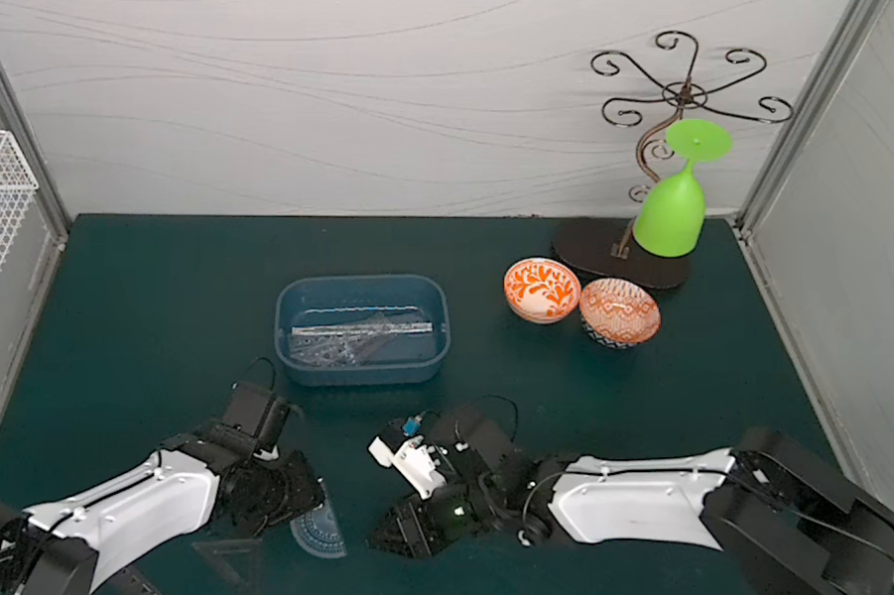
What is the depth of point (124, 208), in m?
1.250
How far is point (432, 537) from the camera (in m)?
0.769
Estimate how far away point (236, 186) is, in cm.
121.6
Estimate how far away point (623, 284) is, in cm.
108.4
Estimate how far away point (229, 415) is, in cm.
73.2
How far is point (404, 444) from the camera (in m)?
0.808
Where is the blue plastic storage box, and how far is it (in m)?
(330, 329), 1.080 m
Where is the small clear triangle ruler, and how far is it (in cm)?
(245, 569), 86.8 cm
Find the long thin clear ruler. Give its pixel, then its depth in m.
(350, 329), 1.077 m
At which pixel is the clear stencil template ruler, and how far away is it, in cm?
(344, 345), 106.4 cm
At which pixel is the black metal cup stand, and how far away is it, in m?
(605, 251), 1.173 m
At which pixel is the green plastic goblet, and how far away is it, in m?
(672, 216), 0.928 m
